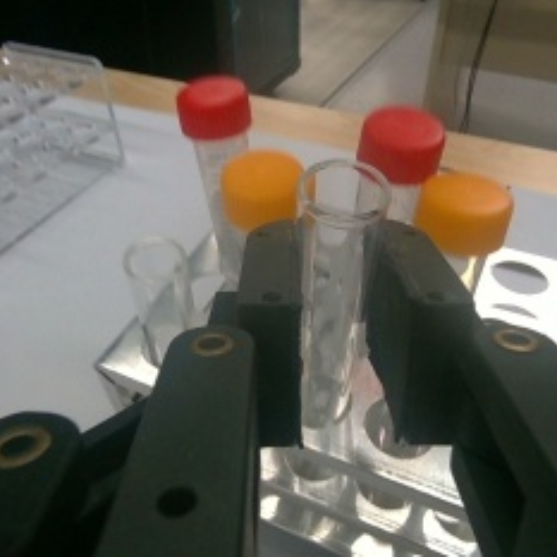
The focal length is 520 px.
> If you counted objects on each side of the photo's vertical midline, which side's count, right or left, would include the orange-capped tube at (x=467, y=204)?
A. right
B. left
A
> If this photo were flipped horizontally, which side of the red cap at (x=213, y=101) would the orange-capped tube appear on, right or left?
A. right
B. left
B
